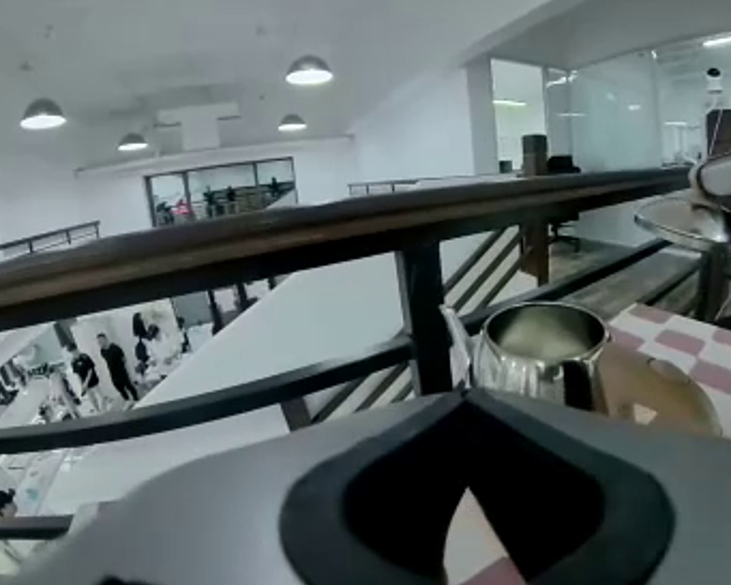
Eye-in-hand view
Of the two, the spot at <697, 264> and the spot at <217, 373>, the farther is the spot at <217, 373>.
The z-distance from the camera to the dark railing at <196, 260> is 0.363 m.
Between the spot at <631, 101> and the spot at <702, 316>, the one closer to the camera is the spot at <702, 316>.
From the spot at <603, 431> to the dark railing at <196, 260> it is 0.393 m.
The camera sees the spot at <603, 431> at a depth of 0.066 m.
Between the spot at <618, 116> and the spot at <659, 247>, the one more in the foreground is the spot at <659, 247>.
